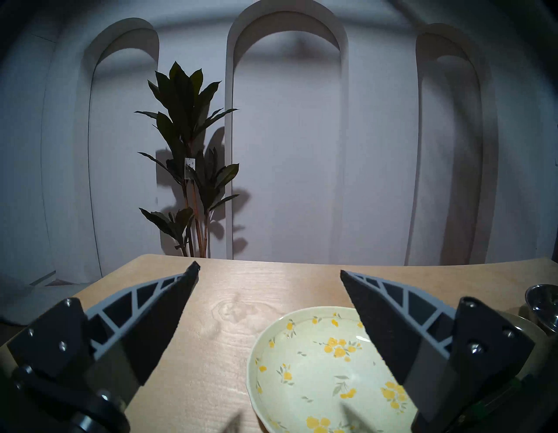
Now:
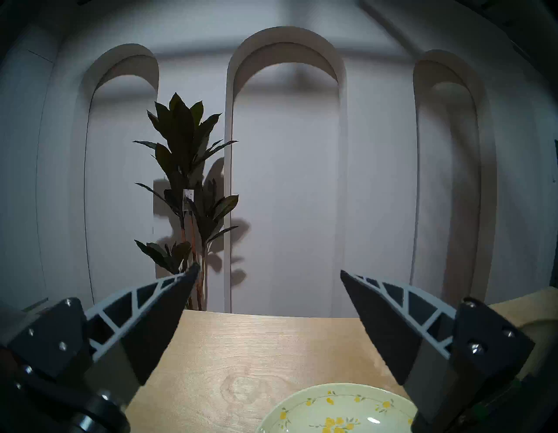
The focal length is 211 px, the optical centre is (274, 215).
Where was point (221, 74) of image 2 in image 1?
[220, 44]
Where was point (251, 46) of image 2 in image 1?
[251, 15]
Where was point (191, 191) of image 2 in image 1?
[192, 160]
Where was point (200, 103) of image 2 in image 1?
[199, 71]
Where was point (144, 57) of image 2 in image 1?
[144, 30]
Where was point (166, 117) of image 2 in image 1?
[167, 86]
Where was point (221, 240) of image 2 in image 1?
[223, 208]
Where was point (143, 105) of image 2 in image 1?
[143, 76]
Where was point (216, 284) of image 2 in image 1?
[219, 251]
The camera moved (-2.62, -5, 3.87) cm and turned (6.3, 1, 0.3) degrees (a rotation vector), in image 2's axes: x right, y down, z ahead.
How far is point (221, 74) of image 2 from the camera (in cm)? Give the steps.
Same point in image 1: (220, 44)
Lens distortion: too large to triangulate
Estimated depth ≈ 129.9 cm
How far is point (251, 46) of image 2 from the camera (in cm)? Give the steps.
Same point in image 1: (251, 15)
Lens distortion: too large to triangulate
Estimated depth ≈ 138.7 cm
